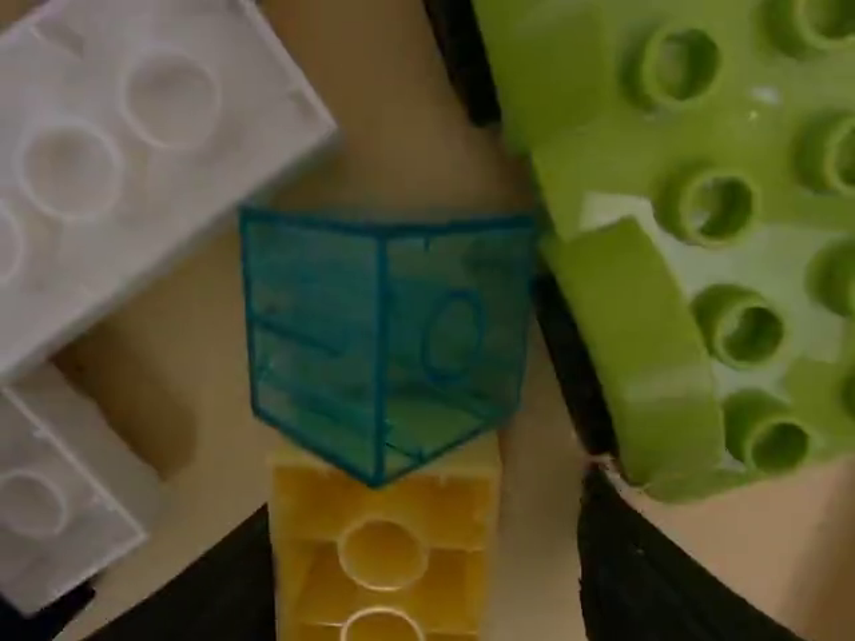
Question: For this image, determine the depth of the yellow brick at 385,560. Answer in mm. Digits only.
Answer: 74

Question: How far is the yellow brick at 385,560 laterally from where the fingertips are in mm? Digits only. Positive means left.
Answer: +8

